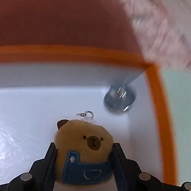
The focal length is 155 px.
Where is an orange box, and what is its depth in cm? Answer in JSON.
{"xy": [34, 55], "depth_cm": 10.4}
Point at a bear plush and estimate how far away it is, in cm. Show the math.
Location: (85, 151)
Opposite edges: (57, 153), (110, 153)
Size in the image = 110 − 57 = 53 px
True size ≈ 3.7 cm
Distance from the camera = focal length × true size ÷ size in the image = 155 × 3.7 ÷ 53 = 10.8 cm
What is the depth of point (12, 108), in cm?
14.7
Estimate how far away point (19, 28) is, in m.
0.132
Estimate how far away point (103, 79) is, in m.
0.157
